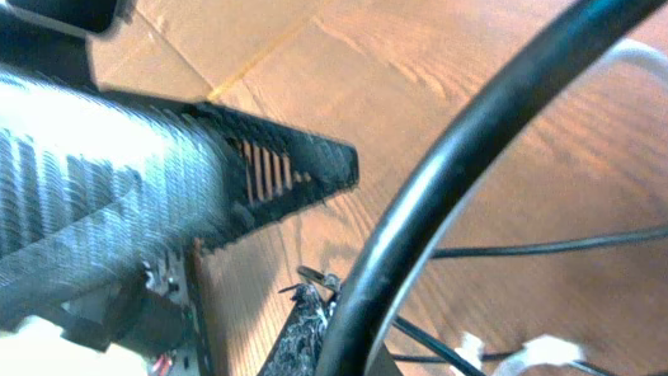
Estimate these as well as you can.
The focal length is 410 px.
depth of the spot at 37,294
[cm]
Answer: about 7.7 centimetres
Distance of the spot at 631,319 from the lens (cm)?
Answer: about 26.7 centimetres
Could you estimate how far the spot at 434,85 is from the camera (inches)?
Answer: about 20.2 inches
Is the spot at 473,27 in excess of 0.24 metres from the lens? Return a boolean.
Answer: true
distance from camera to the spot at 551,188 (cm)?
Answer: about 34.8 centimetres
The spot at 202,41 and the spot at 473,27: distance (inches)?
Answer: about 21.8 inches
